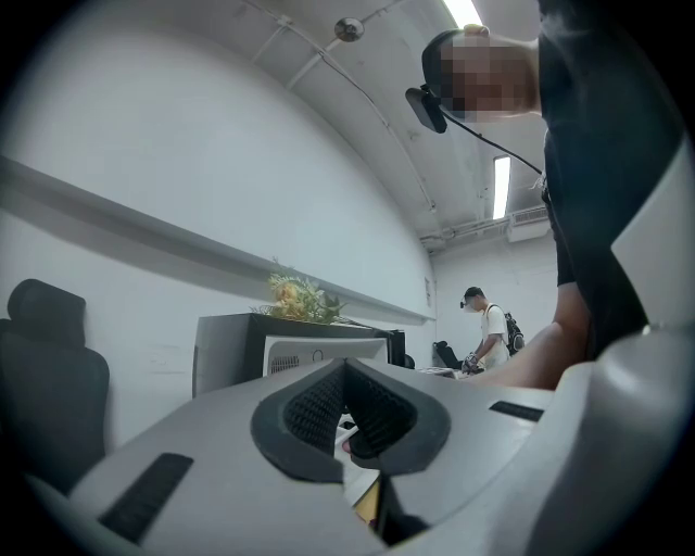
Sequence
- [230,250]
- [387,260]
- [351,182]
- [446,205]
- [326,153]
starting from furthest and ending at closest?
[446,205] → [387,260] → [351,182] → [326,153] → [230,250]

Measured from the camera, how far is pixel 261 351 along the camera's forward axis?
15.4 centimetres

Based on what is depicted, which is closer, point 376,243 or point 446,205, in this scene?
point 376,243

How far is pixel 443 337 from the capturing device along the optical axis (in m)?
2.801

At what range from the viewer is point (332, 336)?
10.02 inches

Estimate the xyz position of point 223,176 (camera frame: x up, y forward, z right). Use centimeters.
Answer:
(44.6, 56.1, -54.0)

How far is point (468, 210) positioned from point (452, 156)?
1.132 m

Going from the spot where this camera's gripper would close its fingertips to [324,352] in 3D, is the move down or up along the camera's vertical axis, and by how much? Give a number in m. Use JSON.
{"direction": "down", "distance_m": 0.187}

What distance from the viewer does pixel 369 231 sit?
147.7 centimetres

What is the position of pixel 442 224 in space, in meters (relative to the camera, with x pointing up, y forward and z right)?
(0.997, 2.756, 1.843)

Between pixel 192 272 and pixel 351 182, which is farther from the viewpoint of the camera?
pixel 351 182

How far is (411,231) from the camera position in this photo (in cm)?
259.3

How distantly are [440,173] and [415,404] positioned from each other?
266.0 cm

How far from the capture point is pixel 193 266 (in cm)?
53.3

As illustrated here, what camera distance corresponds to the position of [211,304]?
56.8 centimetres

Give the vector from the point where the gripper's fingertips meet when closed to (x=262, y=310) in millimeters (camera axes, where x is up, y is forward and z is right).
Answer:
(-27, 257, -207)

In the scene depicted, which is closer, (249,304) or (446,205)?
(249,304)

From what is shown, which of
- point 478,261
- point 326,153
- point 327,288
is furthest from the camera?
point 478,261

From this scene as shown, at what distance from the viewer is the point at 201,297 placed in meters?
0.543

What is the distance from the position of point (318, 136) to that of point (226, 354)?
161.9 centimetres

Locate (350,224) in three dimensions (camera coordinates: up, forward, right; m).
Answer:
(0.414, 1.251, 0.041)

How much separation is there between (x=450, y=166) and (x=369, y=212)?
4.725 feet

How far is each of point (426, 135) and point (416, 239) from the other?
1.685 meters

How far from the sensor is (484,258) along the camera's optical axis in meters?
2.708

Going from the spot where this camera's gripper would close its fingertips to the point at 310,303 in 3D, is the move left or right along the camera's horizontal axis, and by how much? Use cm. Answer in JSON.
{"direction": "left", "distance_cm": 7.7}

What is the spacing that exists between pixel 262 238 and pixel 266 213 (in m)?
0.136

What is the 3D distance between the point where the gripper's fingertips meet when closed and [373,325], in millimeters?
1365
